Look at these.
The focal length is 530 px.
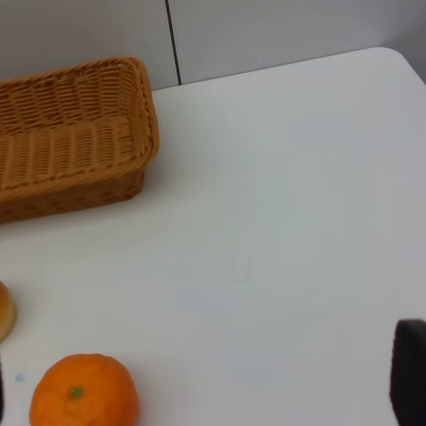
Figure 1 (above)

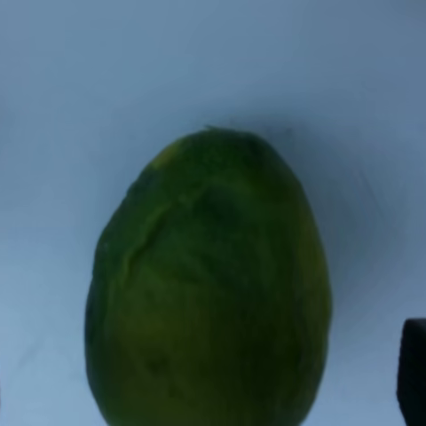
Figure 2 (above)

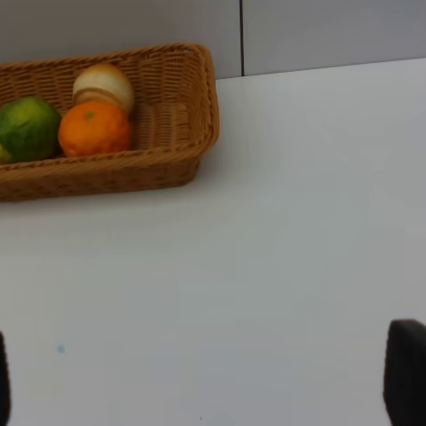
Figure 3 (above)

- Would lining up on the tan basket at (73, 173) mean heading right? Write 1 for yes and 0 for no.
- 0
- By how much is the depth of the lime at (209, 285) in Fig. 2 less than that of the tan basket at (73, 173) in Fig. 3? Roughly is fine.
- 37 centimeters.
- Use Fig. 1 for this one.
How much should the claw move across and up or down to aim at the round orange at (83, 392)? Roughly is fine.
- Left by 6 centimeters and down by 16 centimeters.
